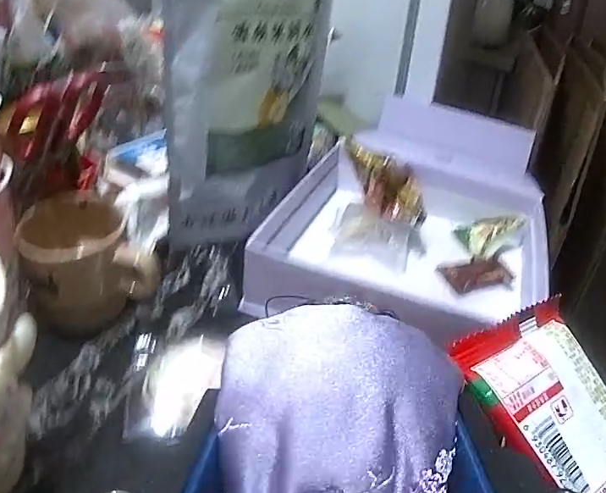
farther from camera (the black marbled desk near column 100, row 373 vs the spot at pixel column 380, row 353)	black marbled desk near column 100, row 373
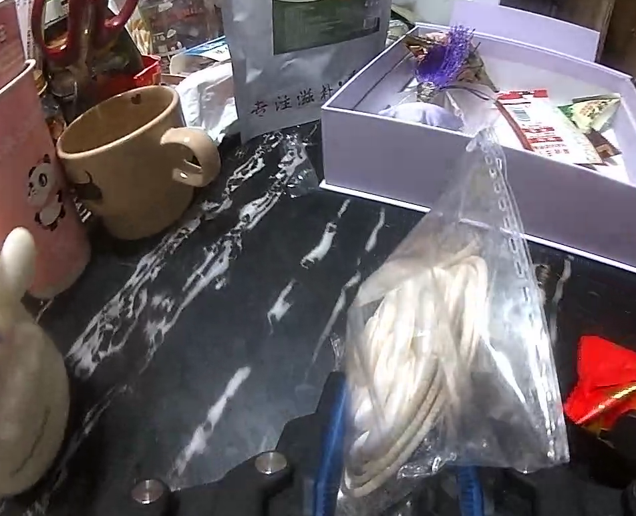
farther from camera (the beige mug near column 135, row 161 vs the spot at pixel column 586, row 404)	beige mug near column 135, row 161
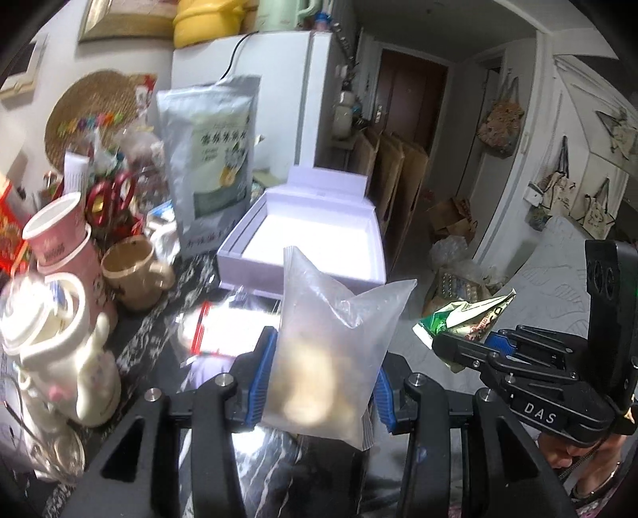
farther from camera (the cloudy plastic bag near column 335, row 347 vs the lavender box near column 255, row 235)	lavender box
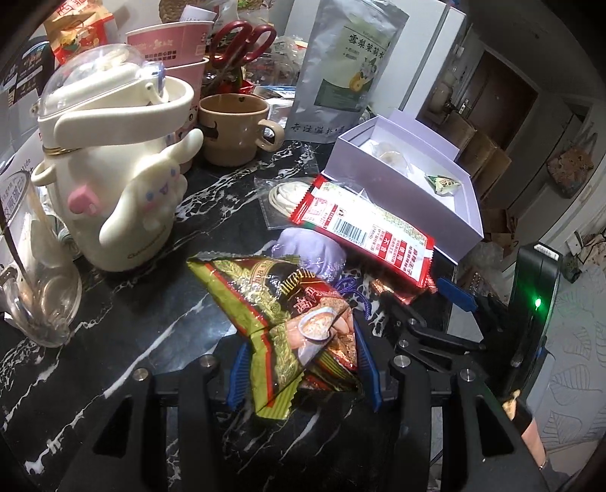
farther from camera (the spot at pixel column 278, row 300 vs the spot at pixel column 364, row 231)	spot at pixel column 364, row 231
